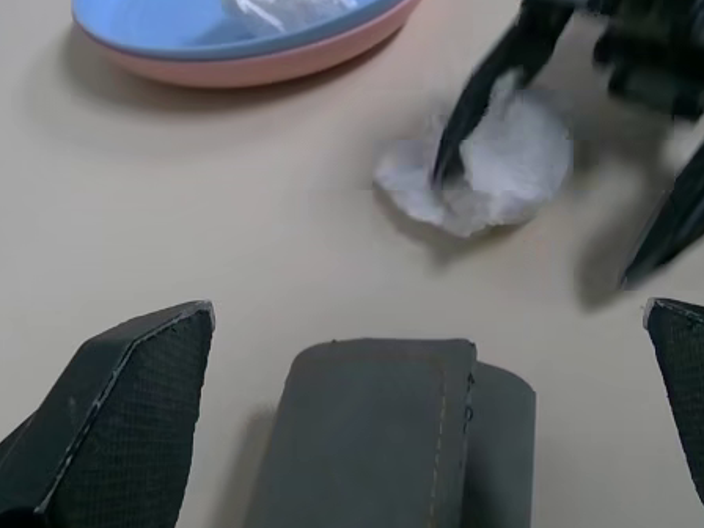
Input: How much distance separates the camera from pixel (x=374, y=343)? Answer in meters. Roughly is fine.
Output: Somewhere near 0.15 m.
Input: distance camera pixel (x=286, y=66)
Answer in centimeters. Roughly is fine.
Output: About 28 cm.
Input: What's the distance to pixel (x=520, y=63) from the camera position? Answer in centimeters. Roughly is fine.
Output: Roughly 22 cm.
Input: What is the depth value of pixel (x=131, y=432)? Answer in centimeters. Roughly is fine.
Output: Roughly 7 cm from the viewpoint.
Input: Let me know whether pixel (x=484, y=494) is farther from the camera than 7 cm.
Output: yes
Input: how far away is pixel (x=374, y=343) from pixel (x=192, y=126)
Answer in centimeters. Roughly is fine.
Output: Roughly 17 cm in a straight line.
